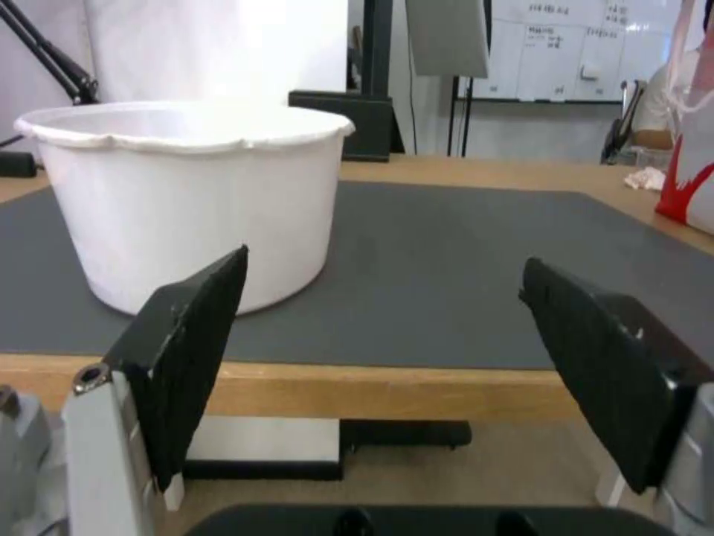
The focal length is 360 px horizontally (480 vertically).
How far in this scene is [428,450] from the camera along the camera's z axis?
4.149 feet

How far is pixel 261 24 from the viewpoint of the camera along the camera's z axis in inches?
30.44

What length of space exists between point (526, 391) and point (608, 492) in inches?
48.72

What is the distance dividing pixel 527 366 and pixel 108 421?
23.2 cm

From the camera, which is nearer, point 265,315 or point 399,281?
point 265,315

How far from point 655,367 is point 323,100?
0.683m

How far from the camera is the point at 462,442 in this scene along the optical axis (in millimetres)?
1271

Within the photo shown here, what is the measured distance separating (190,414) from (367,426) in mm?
1231

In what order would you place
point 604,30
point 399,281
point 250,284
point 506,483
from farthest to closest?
point 604,30, point 506,483, point 399,281, point 250,284

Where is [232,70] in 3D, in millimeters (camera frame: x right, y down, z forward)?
(-271, -324, 794)

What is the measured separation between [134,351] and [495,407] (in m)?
0.214

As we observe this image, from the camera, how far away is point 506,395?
23.0cm

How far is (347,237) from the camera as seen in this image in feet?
1.295

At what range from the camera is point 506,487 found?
1171mm

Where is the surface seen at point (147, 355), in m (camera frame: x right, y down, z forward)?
(-0.046, 0.015, 0.080)

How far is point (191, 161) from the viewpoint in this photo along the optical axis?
0.671 feet

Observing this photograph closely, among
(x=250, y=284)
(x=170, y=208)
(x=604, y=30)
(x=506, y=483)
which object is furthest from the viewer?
(x=604, y=30)

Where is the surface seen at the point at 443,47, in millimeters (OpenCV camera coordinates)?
(452, -849, 1863)

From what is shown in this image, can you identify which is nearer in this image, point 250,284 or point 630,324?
point 630,324

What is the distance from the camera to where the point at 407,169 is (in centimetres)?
68.3

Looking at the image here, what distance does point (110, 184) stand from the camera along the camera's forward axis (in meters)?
0.207

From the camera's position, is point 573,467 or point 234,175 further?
point 573,467

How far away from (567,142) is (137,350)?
3.714 m
